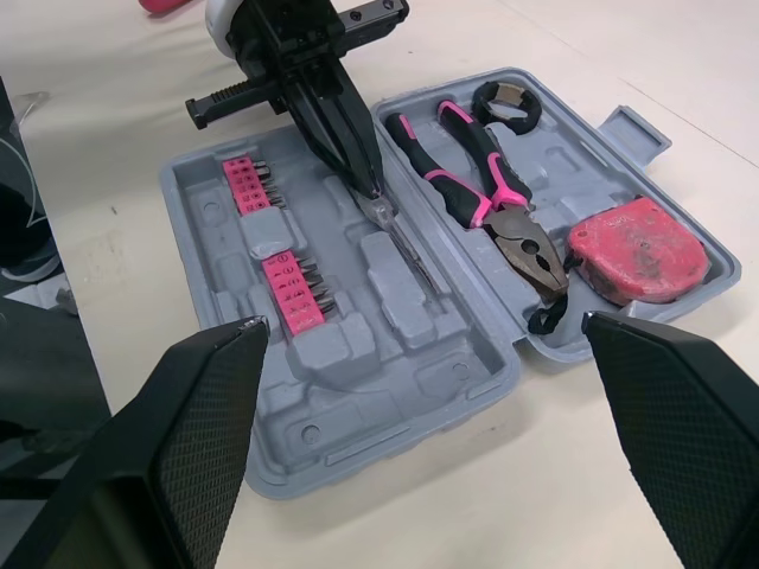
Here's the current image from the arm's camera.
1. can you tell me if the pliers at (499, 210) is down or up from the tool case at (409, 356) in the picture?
up
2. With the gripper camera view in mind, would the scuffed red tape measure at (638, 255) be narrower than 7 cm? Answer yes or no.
Yes.
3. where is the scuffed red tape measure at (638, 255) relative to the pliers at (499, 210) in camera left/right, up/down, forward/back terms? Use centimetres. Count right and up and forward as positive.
(+6.0, -2.7, -3.0)
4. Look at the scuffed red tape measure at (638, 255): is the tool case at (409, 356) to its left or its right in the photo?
left
